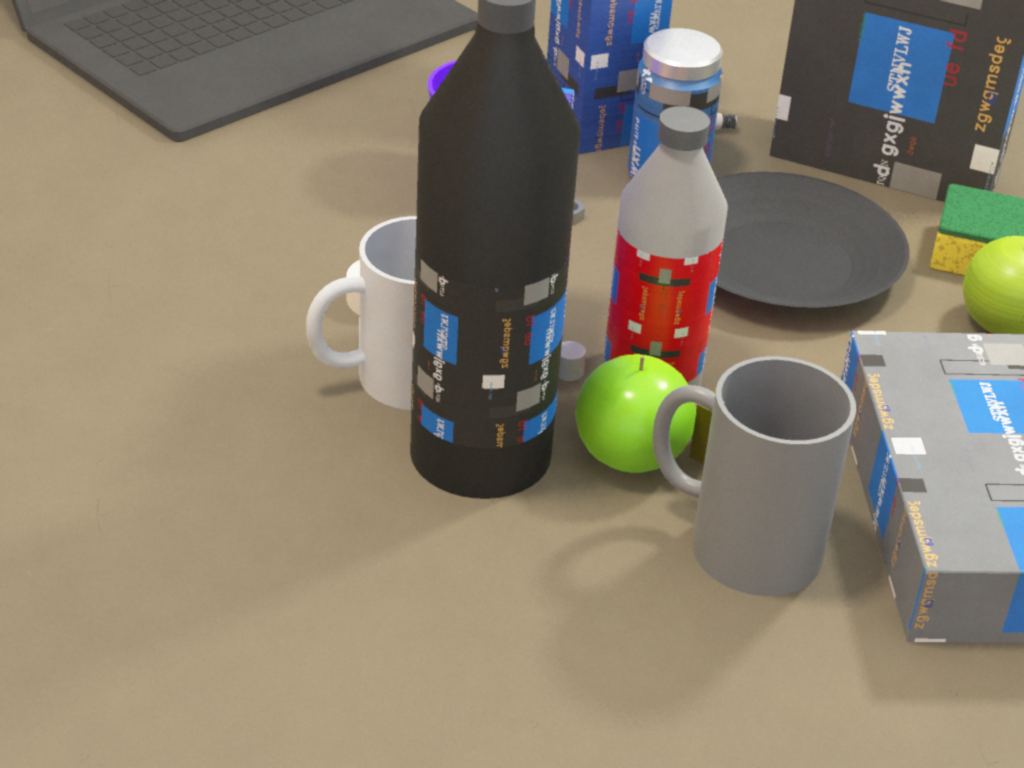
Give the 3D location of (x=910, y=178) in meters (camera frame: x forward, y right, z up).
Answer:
(1.397, 0.304, 0.157)

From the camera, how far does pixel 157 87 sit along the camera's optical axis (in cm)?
144.5

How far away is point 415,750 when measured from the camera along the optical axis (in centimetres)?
94.7

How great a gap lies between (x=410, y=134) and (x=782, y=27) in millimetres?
383

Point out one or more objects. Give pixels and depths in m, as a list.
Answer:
- cap (572,361): 1.188 m
- mug (761,476): 0.998 m

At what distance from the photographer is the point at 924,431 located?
1088 millimetres

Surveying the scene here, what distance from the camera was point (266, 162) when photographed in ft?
4.557

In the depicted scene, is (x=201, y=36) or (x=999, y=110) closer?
(x=999, y=110)

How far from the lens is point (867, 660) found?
1.015m

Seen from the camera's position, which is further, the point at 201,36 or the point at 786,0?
the point at 786,0

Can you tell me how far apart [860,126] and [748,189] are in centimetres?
10.5

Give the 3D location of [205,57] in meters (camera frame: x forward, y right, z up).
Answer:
(1.488, -0.249, 0.265)

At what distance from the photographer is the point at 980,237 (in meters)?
1.296

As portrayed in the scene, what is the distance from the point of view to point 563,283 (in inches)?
40.90

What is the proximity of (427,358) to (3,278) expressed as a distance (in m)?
0.362

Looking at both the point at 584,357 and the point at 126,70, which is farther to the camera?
the point at 126,70

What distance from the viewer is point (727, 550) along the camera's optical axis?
3.412 ft

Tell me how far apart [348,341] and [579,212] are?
0.729ft
